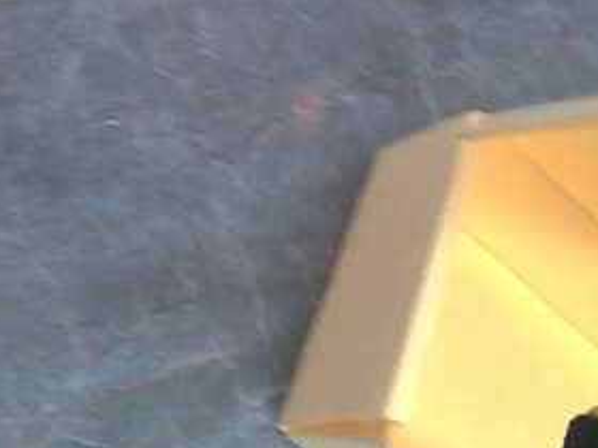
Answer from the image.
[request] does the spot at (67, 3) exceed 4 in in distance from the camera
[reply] Yep.
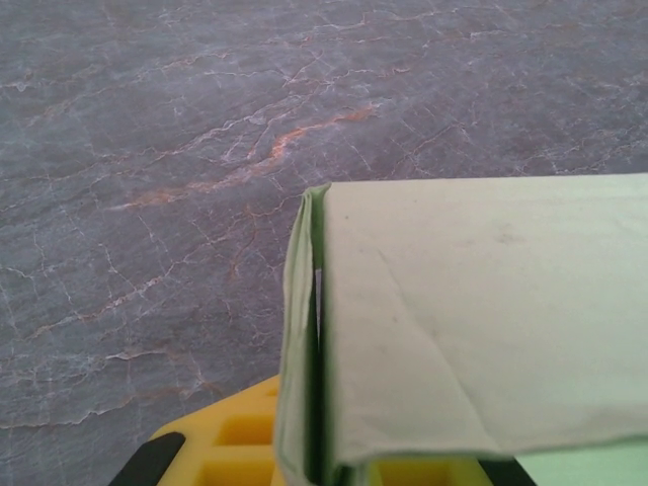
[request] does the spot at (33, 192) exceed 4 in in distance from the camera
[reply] Yep.
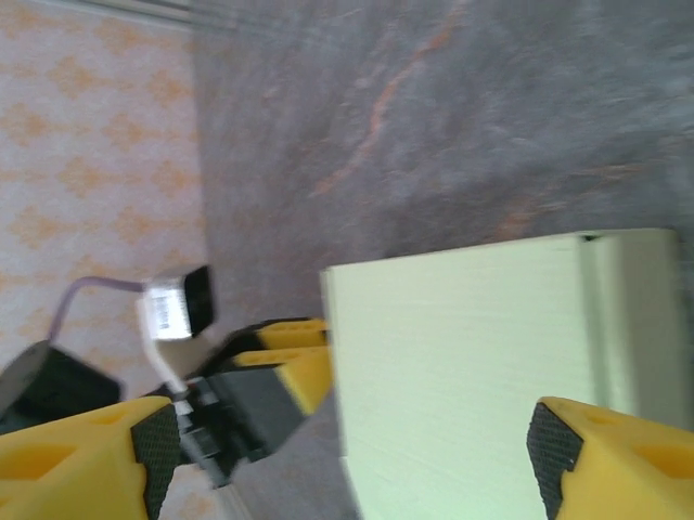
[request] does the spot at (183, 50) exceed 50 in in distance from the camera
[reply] Nope.
